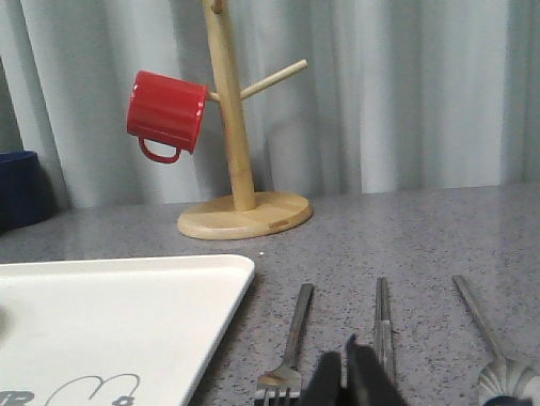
**Question:** In a depth image where larger numbers mean farther from the camera, which would have the larger value, the fork at x=279, y=387 or the spoon handle at x=459, y=280?
**Answer:** the spoon handle

**Question:** If paper is unrolled rightward across the image from beyond both, which of the fork at x=279, y=387 or the spoon handle at x=459, y=280 vanishes under it first?
**Answer:** the fork

**Question:** If this photo were placed immediately to the right of another photo, would the spoon handle at x=459, y=280 be closer to the join than to this photo's outer edge?
**Answer:** no

**Question:** In normalised coordinates running from -1 at the right edge to +1 at the left edge, is the tray at x=110, y=341's horizontal coordinate negative or positive?
**Answer:** positive

**Question:** Suppose the gripper picks items starting from the bottom of the frame and working up. Which of the fork at x=279, y=387 or the spoon handle at x=459, y=280 does it pick first?
**Answer:** the fork

**Question:** For a person standing where the camera is and facing the same way, which hand, right or left, is nearer to the tray at x=110, y=341?
**Answer:** left

